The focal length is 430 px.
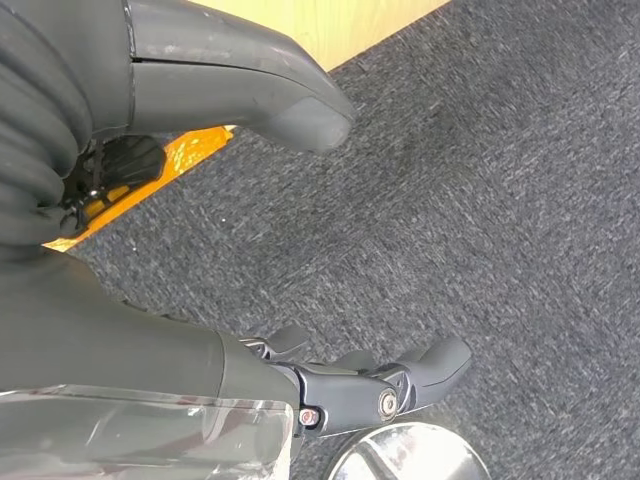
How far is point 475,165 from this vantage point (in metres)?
0.82

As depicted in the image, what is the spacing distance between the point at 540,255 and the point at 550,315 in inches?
4.45

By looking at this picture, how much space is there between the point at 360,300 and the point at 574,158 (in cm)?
51.7

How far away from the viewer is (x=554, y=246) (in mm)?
786

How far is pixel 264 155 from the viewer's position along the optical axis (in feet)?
2.66

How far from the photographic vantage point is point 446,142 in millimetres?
824

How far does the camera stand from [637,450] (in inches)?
28.13

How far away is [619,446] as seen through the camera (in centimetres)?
71.5

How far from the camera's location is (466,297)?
0.77 metres

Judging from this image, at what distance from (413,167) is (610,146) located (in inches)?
16.38

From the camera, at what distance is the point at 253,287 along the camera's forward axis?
769 mm

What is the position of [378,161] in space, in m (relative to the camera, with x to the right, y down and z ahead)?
(0.113, -0.149, 0.816)

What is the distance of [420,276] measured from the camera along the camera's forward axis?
30.53 inches

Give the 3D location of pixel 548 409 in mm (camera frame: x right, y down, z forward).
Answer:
(407, 302, 727)

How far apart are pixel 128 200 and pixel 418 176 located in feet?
1.72

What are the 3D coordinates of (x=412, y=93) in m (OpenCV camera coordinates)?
(0.184, -0.289, 0.841)

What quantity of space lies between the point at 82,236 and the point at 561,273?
2.838 ft

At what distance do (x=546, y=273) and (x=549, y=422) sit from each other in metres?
0.27
